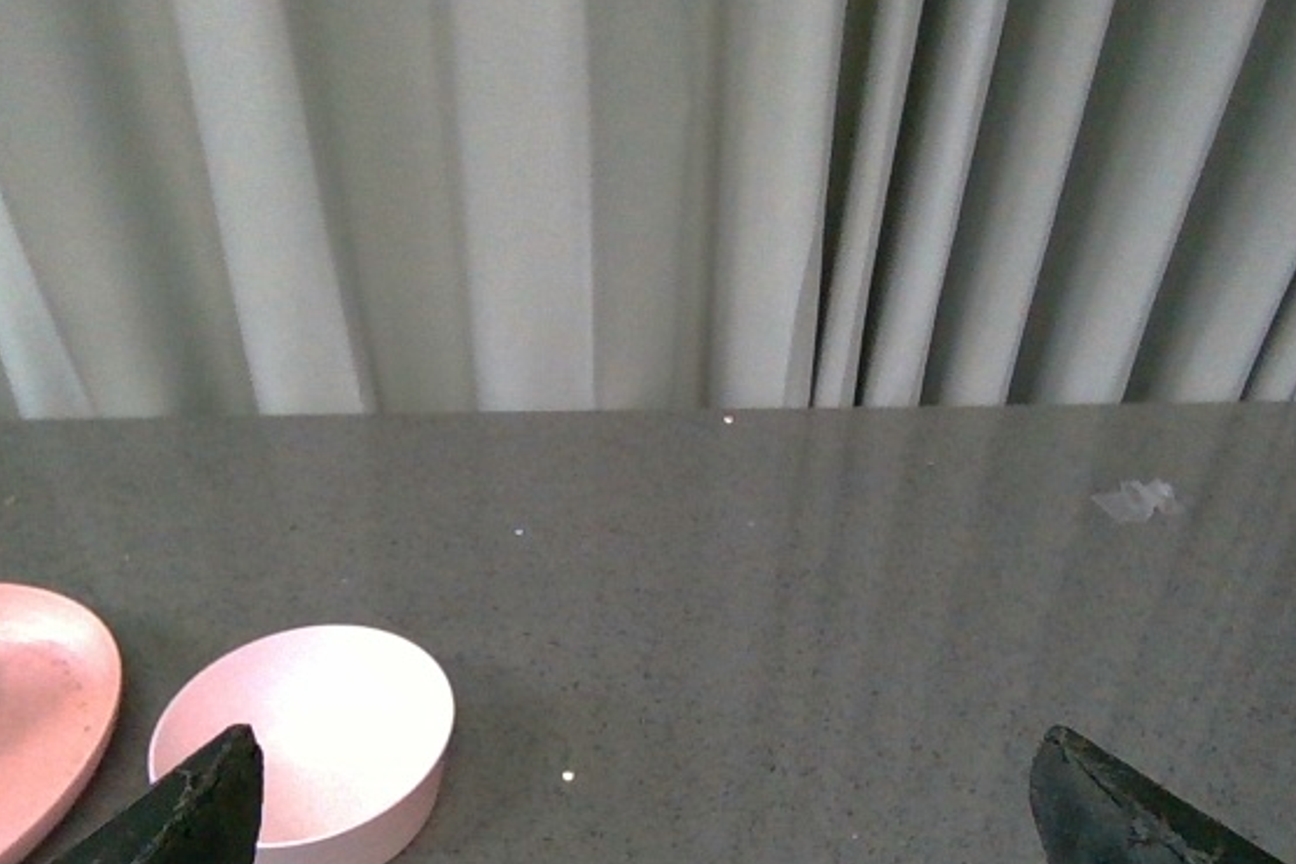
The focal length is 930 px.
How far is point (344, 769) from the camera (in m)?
0.409
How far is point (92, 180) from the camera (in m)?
0.644
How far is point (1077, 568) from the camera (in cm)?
54.0
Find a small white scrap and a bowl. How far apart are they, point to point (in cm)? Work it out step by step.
Small white scrap: at (1138, 503), depth: about 60.5 cm
Bowl: at (349, 706), depth: about 43.2 cm
Gap across the image: about 48.6 cm
Depth gap = 60.5 - 43.2 = 17.3 cm
Total distance = sqrt(gap across the image^2 + depth gap^2) = sqrt(48.6^2 + 17.3^2) = 51.6 cm
